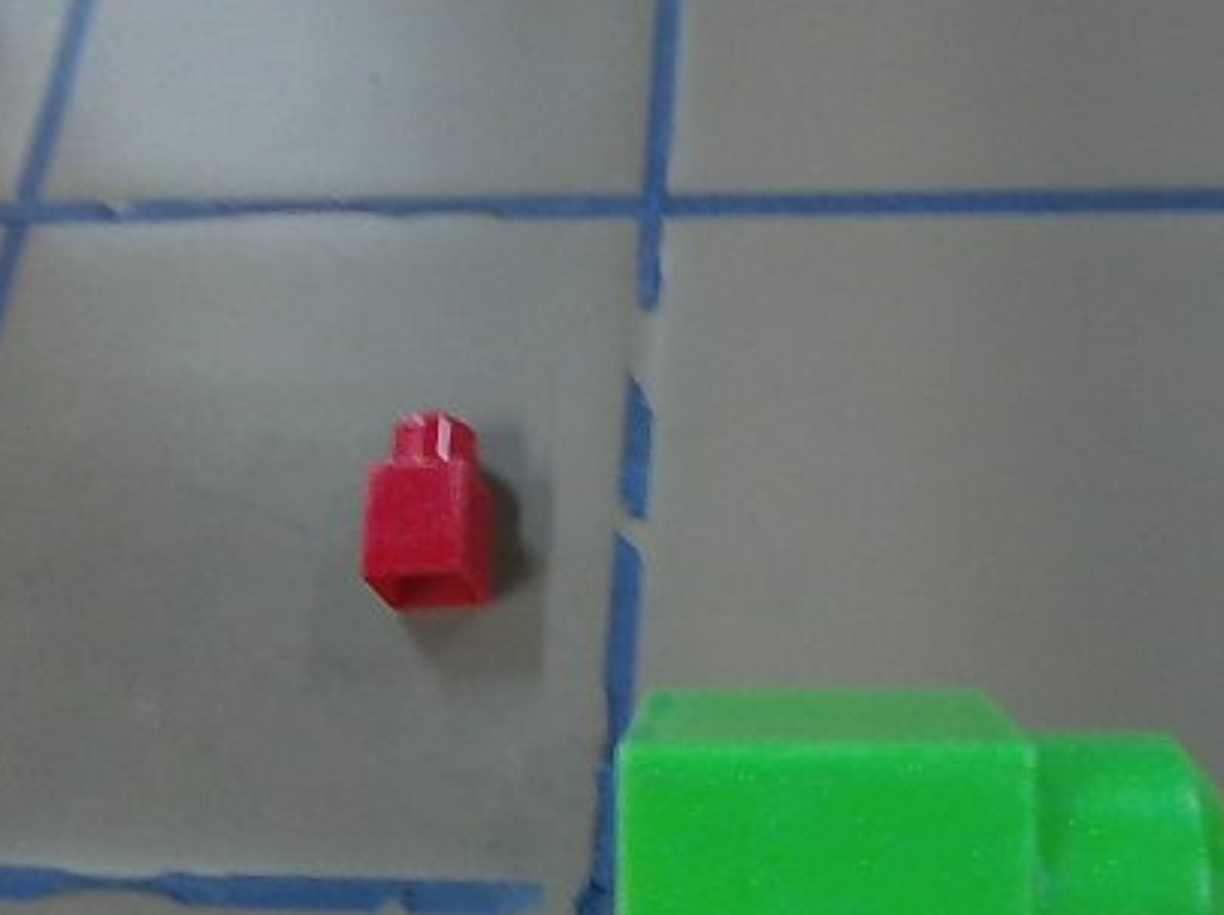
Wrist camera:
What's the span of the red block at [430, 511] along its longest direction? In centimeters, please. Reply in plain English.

At full length, the red block at [430, 511] measures close to 6 cm.

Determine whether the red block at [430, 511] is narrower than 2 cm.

no

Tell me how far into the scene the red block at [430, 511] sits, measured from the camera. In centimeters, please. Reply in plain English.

The depth of the red block at [430, 511] is 42 cm.

